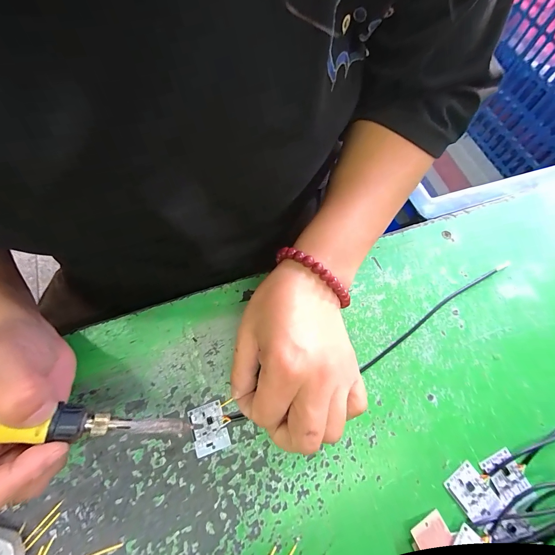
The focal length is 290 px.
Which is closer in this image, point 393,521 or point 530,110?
point 393,521

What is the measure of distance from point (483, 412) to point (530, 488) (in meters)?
0.05

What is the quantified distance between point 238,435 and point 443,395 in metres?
0.16

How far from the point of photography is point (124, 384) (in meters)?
0.22

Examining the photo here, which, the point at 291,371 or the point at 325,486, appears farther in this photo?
the point at 325,486

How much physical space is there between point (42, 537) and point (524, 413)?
0.35 m

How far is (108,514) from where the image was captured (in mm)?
191

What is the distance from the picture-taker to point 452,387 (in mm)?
228

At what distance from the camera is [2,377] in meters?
0.14

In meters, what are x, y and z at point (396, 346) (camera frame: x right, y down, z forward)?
(0.098, 0.057, 0.239)

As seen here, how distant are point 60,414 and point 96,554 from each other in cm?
10.7

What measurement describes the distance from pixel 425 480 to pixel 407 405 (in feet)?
0.16

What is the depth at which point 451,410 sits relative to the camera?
0.22 metres

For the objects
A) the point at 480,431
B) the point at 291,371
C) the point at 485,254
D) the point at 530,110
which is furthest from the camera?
the point at 530,110

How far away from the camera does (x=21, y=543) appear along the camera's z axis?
0.18 m

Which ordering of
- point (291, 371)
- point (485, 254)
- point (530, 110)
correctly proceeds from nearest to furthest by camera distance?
point (291, 371) → point (485, 254) → point (530, 110)

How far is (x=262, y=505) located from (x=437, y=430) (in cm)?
13.6

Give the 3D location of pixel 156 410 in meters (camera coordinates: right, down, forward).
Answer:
(-0.090, 0.099, 0.216)

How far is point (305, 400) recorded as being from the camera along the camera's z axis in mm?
173

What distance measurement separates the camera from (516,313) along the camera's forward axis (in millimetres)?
255

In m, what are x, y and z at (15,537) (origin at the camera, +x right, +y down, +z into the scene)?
(-0.164, 0.163, 0.181)

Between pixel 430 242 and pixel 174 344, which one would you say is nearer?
pixel 174 344

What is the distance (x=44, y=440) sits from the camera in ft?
0.49
